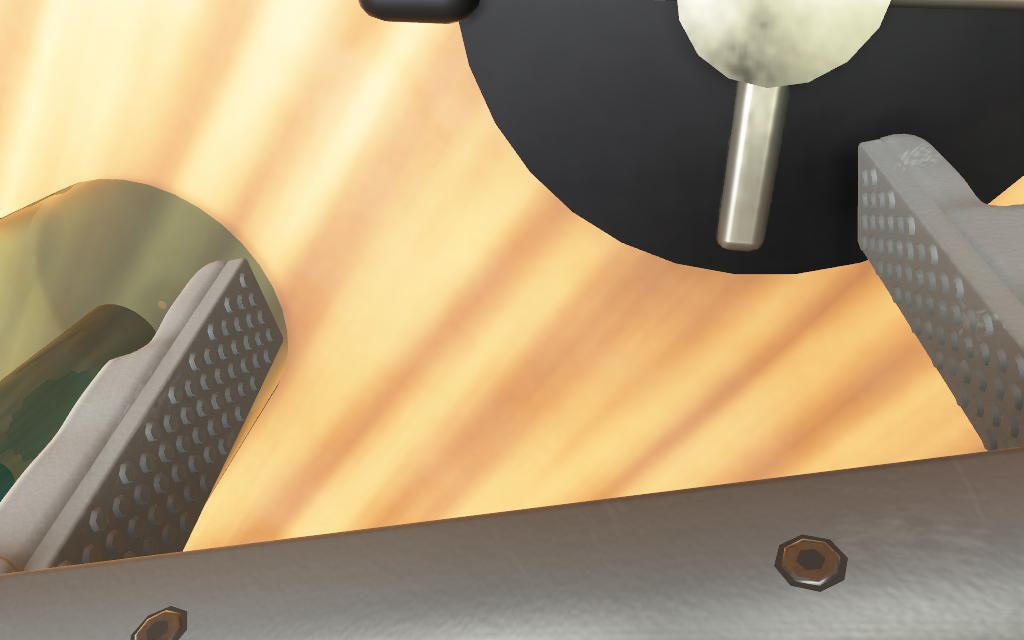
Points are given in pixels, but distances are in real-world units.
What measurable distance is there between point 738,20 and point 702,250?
4.9 centimetres

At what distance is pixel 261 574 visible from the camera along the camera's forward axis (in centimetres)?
6.8

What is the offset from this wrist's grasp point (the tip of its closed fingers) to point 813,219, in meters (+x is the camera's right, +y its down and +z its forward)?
(0.055, -0.007, 0.014)

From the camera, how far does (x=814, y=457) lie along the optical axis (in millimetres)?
298

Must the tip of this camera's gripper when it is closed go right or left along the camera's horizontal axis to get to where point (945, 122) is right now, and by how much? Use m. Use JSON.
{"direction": "right", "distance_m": 0.074}

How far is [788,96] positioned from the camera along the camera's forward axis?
0.501ft

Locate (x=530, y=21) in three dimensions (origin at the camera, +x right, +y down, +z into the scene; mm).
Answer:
(4, -57, 157)

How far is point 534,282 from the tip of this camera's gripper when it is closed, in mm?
132

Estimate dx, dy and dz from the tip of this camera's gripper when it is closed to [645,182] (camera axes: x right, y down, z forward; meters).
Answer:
(0.022, -0.015, 0.017)

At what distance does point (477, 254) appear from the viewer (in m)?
0.282

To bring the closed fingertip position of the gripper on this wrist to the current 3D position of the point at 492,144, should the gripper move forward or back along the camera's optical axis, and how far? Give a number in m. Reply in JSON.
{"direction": "forward", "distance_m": 0.108}

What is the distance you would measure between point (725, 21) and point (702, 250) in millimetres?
49

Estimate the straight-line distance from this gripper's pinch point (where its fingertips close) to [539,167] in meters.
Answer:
0.027

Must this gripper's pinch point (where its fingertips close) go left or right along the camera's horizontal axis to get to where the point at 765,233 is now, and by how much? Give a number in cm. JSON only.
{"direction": "right", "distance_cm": 4.6}

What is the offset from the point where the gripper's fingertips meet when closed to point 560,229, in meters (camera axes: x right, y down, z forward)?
(0.010, -0.017, 0.119)

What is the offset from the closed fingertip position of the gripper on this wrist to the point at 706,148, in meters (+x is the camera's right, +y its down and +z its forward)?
(0.033, -0.021, 0.011)

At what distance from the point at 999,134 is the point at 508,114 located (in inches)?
3.62

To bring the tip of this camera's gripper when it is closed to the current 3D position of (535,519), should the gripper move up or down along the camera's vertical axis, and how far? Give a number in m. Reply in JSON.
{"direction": "down", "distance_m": 0.029}

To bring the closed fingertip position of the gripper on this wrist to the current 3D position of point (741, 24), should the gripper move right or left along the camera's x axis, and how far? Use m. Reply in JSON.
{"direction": "right", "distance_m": 0.034}

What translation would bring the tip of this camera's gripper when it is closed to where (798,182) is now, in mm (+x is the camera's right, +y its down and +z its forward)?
(51, -14, 10)
